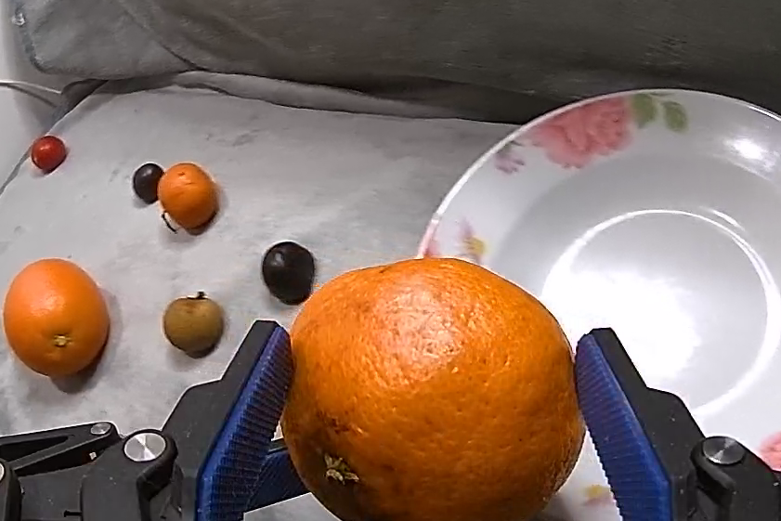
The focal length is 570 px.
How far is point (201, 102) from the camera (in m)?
0.401
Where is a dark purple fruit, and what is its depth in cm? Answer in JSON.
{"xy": [286, 267], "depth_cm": 25.1}
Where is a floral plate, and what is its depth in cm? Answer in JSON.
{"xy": [689, 221], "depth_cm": 21.4}
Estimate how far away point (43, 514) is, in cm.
6.2
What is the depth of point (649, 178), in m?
0.226
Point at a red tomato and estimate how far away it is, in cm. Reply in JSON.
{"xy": [49, 150], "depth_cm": 41.7}
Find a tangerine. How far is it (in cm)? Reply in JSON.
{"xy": [431, 410], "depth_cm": 10.1}
